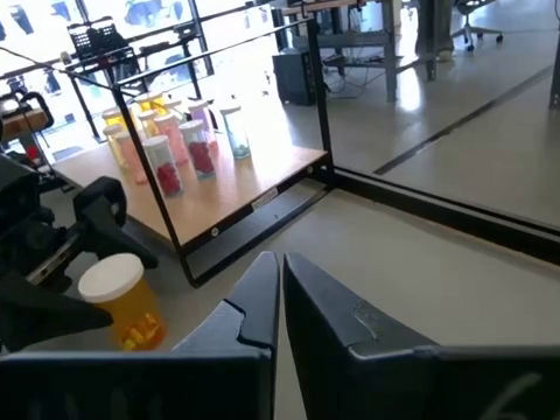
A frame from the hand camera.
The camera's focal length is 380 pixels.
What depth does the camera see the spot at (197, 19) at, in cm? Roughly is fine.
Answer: 365 cm
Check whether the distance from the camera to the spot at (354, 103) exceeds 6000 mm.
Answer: no
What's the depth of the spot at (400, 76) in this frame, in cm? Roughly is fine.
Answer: 368 cm
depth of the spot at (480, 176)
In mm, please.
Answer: 1943 mm
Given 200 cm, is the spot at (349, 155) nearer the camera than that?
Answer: no
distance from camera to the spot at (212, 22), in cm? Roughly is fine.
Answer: 375 cm
